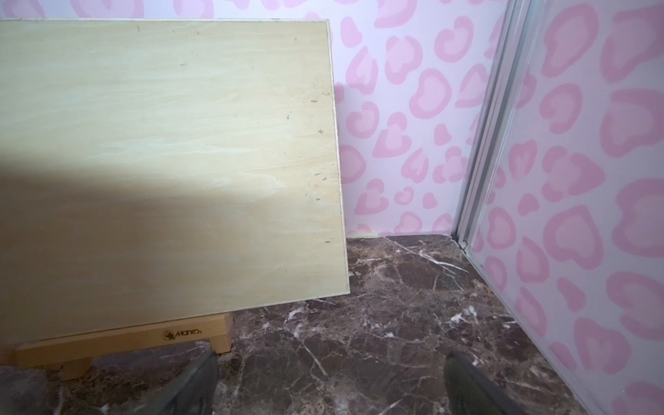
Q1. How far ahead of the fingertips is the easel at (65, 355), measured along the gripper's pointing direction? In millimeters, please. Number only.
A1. 83

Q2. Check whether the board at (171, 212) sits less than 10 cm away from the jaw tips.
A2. No.

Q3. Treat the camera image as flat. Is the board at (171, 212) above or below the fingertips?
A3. Above.

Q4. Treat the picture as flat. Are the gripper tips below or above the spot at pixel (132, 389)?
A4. Above.

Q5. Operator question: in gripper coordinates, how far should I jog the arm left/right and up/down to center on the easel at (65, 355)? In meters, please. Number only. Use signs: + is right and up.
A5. -0.271, -0.140

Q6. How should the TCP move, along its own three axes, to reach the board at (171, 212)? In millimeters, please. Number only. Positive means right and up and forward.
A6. -177, -28, 160

